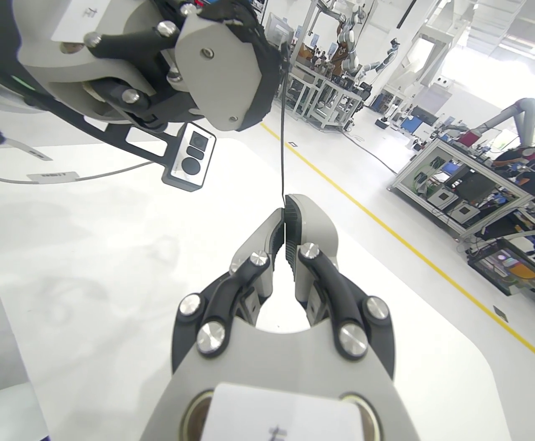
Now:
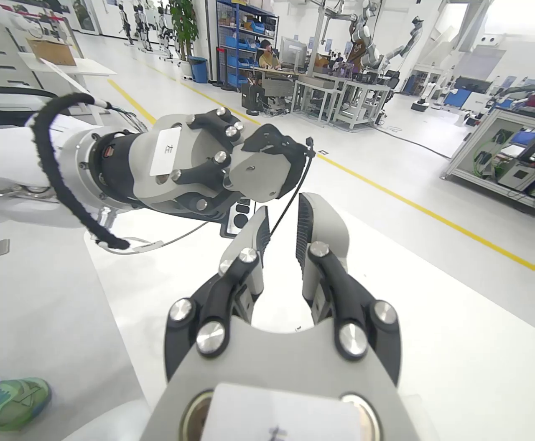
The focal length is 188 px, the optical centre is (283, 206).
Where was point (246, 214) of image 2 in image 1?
[199, 161]
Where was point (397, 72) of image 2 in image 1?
[369, 86]
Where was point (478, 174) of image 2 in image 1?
[415, 191]
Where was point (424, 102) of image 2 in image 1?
[386, 121]
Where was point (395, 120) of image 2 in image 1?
[360, 130]
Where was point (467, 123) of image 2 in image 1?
[414, 148]
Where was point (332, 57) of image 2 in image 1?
[317, 53]
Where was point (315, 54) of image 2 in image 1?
[300, 43]
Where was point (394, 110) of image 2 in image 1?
[361, 121]
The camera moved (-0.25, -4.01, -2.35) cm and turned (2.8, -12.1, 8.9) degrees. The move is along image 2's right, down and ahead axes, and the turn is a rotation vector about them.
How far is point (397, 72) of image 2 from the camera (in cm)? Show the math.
In image 1: (369, 86)
Lens distortion: small
Without the rotation = (369, 86) rotated by (-2.8, 12.1, -8.9) degrees = (397, 70)
Disparity in y = 70 - 72 = -2 px, too small to triangulate
Depth by eye: about 391.3 cm
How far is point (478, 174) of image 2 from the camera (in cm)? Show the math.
In image 1: (415, 191)
Lens distortion: small
Without the rotation = (415, 191) rotated by (-2.8, 12.1, -8.9) degrees = (480, 171)
Disparity in y = 171 - 174 = -3 px, too small to triangulate
Depth by eye: about 251.3 cm
